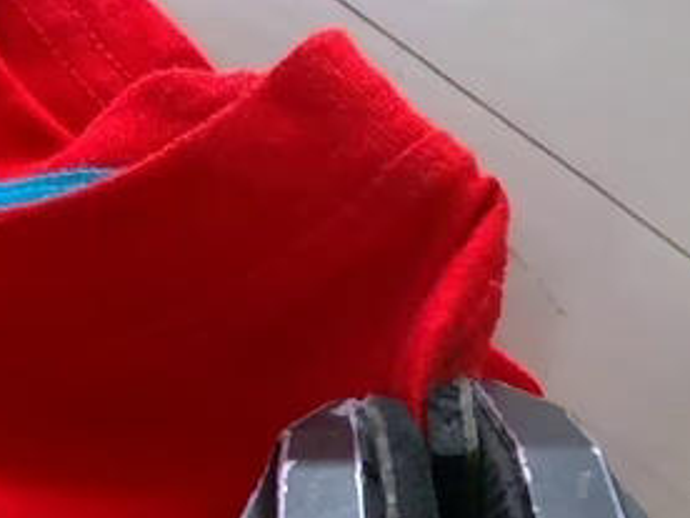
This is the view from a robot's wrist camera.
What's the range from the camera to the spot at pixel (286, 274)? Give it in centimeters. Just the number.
11.0
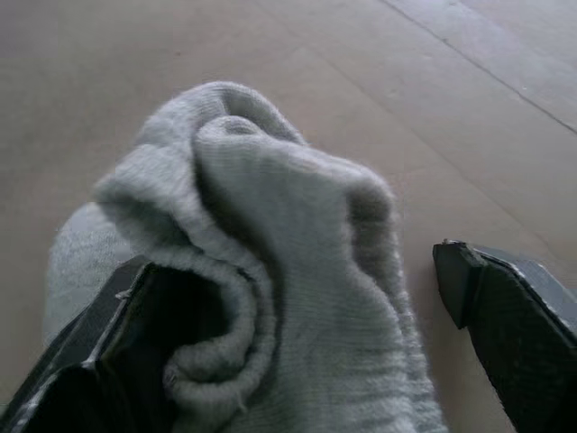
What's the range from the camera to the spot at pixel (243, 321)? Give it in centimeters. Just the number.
6.9
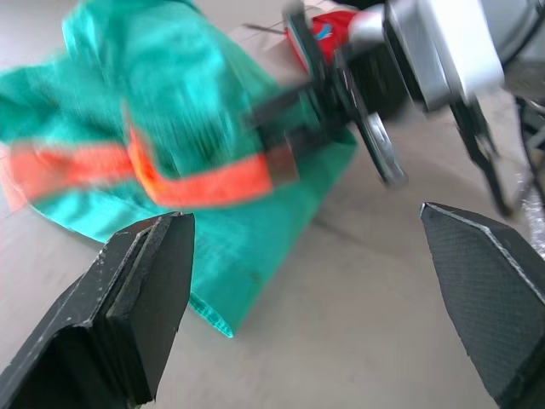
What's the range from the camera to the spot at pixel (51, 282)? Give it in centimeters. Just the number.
15.4
